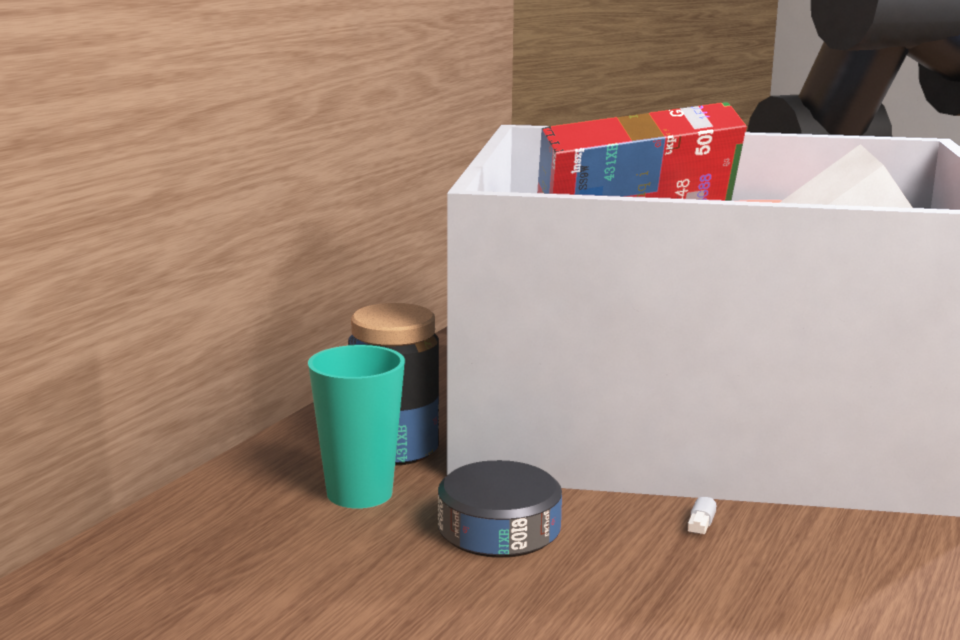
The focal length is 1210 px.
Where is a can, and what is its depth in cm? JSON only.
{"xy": [499, 508], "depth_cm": 79.3}
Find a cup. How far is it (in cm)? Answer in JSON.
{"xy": [357, 421], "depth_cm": 83.8}
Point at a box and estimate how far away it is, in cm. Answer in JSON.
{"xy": [646, 155], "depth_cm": 93.2}
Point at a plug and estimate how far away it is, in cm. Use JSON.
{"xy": [702, 515], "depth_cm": 83.5}
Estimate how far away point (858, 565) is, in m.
0.796
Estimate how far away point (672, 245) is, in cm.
83.2
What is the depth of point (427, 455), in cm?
94.0
